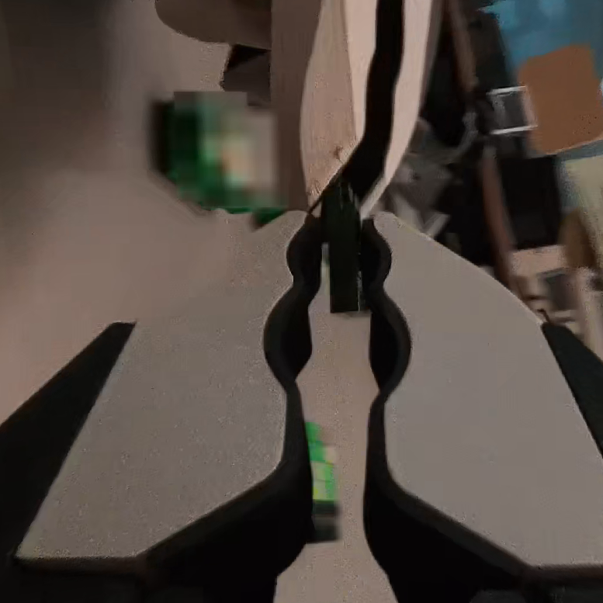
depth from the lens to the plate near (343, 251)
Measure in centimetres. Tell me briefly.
The depth of the plate near (343, 251) is 13.6 centimetres.
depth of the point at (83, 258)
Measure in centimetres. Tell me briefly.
The depth of the point at (83, 258) is 18.2 centimetres.
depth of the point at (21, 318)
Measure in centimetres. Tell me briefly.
The depth of the point at (21, 318) is 15.8 centimetres.
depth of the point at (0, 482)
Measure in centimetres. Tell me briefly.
The depth of the point at (0, 482) is 7.4 centimetres.
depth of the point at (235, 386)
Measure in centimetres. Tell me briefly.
The depth of the point at (235, 386) is 8.5 centimetres.
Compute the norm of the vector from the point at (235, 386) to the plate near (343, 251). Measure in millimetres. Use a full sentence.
Taking depth into account, the point at (235, 386) and the plate near (343, 251) are 59 millimetres apart.
